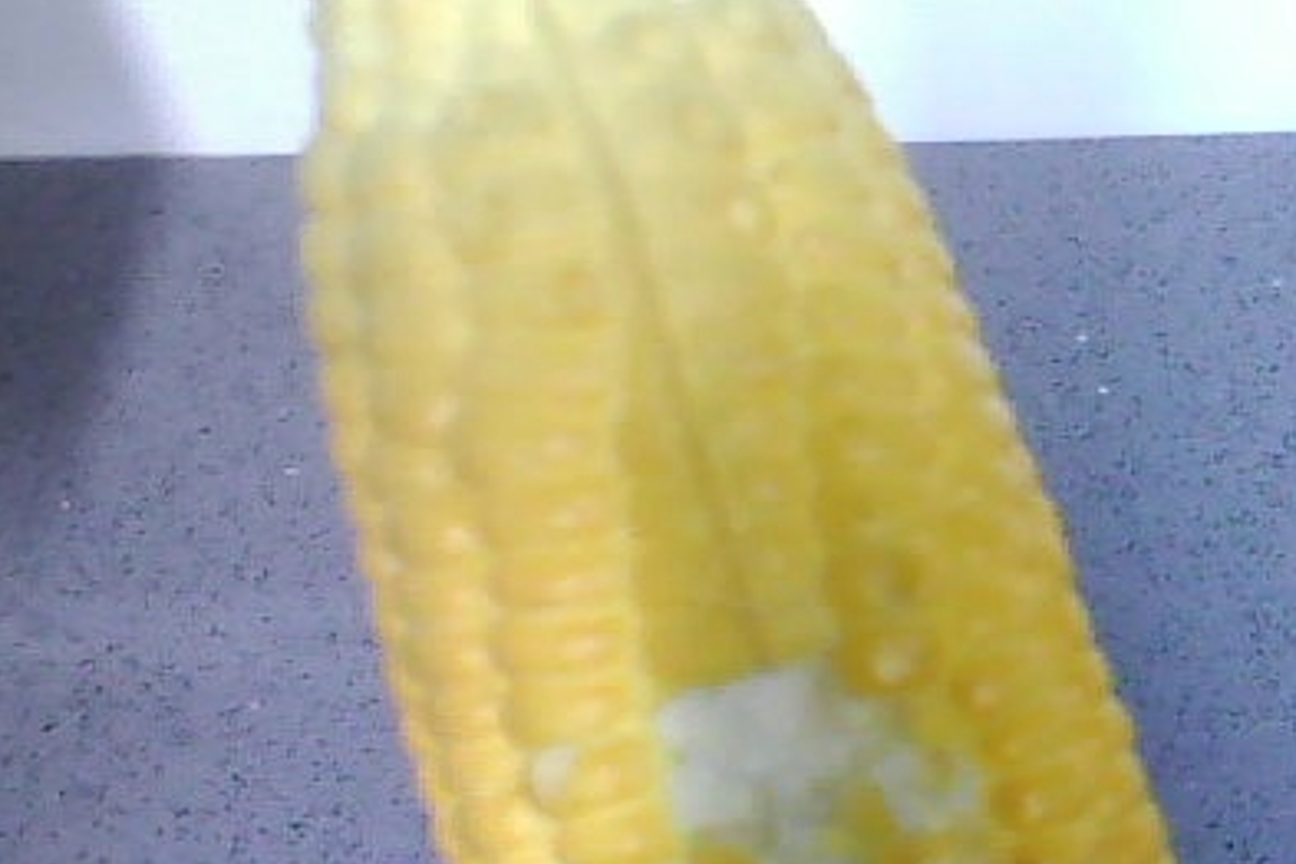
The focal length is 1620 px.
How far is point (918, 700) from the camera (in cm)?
9.4
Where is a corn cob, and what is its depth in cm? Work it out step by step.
Location: (793, 812)
Edges: (440, 837), (1092, 646)
Size in the image = √((1092 − 440)² + (837 − 646)²) = 679 px
Real size ≈ 4.2 cm
Depth = focal length × real size / size in the image = 1620 × 4.2 / 679 = 10.0 cm
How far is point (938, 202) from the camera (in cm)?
55.5
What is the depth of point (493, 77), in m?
0.09
